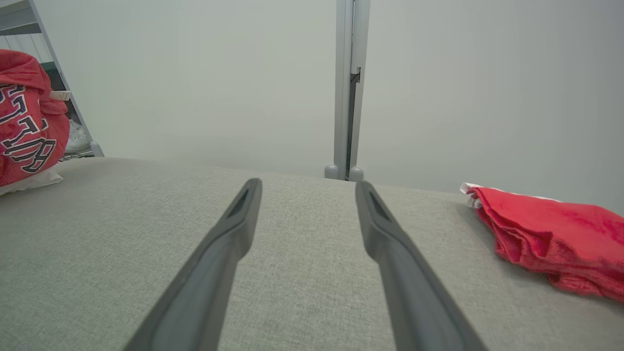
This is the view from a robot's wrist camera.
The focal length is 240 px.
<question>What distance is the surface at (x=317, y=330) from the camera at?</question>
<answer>Roughly 0.174 meters</answer>
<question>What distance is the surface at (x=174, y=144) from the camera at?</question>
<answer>Roughly 0.798 meters</answer>
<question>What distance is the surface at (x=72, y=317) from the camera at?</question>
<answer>Roughly 0.185 meters</answer>
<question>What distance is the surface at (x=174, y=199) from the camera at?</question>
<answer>Roughly 0.333 meters</answer>
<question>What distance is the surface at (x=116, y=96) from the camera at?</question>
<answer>Roughly 0.764 meters</answer>
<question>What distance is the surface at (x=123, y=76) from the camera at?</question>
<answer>Roughly 0.718 meters</answer>
